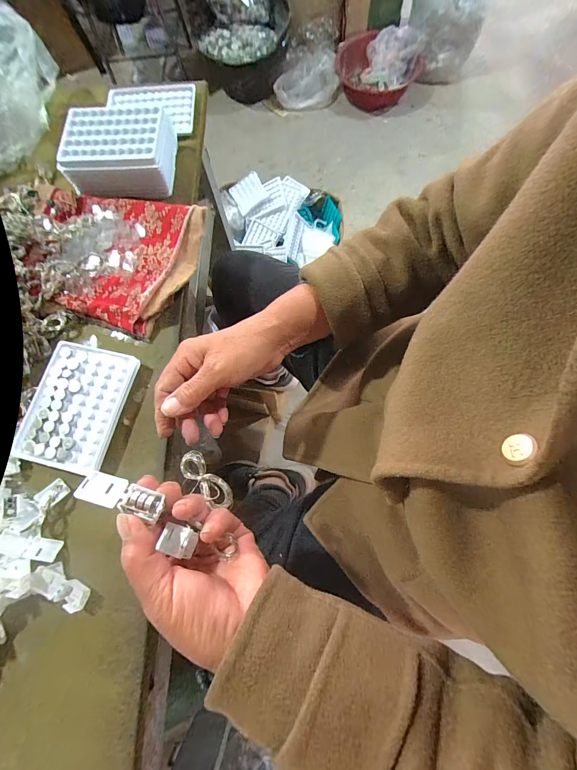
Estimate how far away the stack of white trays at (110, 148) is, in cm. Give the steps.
Endpoints: (56, 154), (177, 154)
Actual span ≈ 15.8 cm
Span in pixels = 177 - 56 = 121 px
Focal length ≈ 310 px
Distance from the camera = focal length × actual span / span in pixels = 310 × 15.8 / 121 = 40.5 cm
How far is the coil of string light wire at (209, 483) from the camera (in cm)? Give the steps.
Endpoints: (183, 456), (229, 509)
Actual span ≈ 5.8 cm
Span in pixels = √((229 - 183)² + (509 - 456)²) = 70 px
Distance from the camera = focal length × actual span / span in pixels = 310 × 5.8 / 70 = 25.7 cm
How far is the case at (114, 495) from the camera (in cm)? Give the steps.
Endpoints: (81, 482), (165, 511)
Actual span ≈ 6.0 cm
Span in pixels = √((165 - 81)² + (511 - 482)²) = 89 px
Distance from the camera = focal length × actual span / span in pixels = 310 × 6.0 / 89 = 20.9 cm
